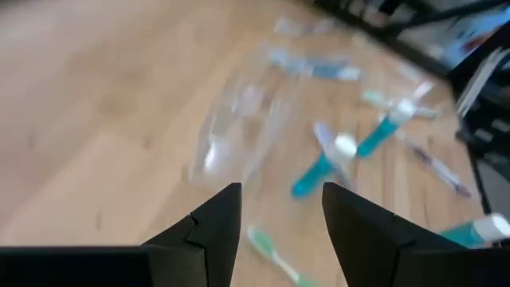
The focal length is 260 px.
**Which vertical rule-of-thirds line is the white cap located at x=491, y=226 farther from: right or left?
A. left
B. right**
A. left

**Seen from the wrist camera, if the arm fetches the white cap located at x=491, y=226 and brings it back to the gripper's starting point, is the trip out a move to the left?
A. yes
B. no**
B. no

